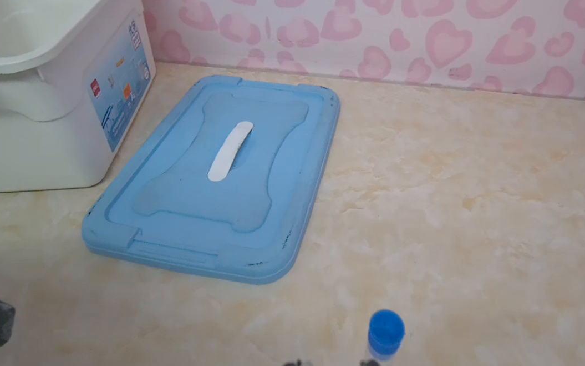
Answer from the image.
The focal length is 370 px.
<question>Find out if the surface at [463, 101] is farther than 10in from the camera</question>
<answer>yes</answer>
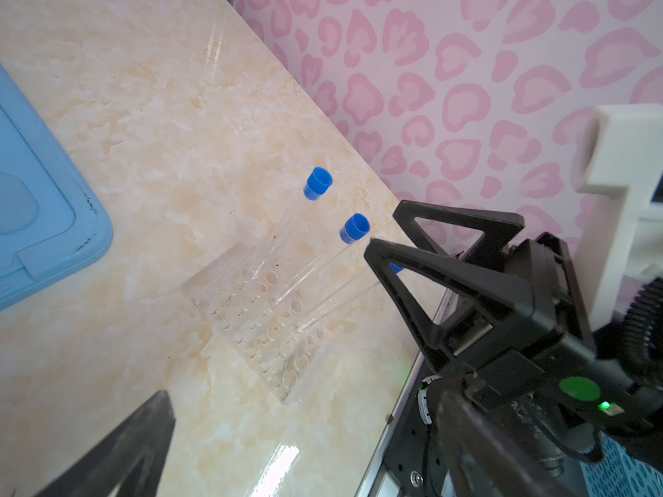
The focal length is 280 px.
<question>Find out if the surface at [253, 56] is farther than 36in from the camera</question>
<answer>no</answer>
